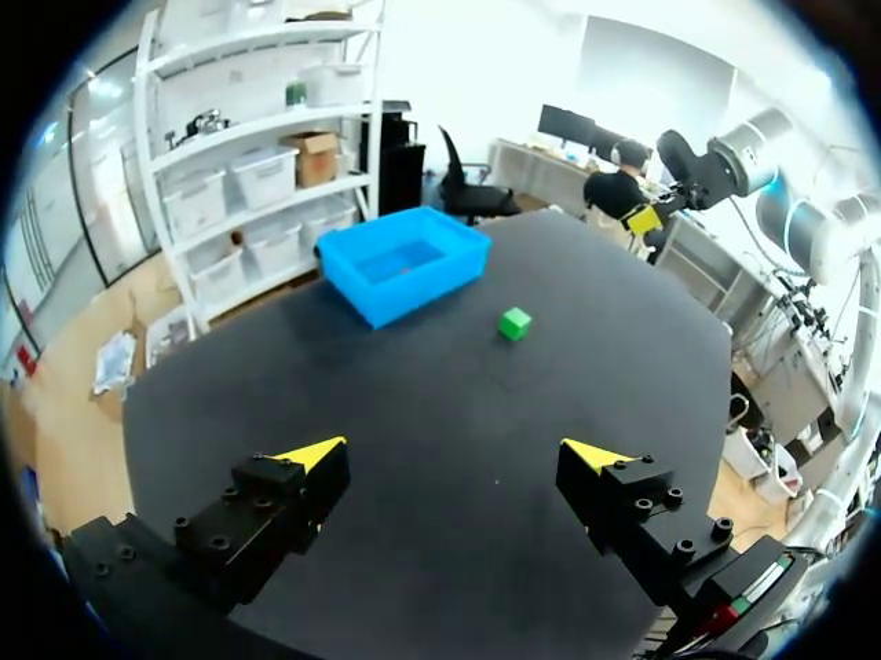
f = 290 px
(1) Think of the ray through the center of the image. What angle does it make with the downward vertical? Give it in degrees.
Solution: 45 deg.
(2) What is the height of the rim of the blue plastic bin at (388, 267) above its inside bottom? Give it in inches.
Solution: 3 inches.
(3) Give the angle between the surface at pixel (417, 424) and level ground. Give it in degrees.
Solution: 0 deg.
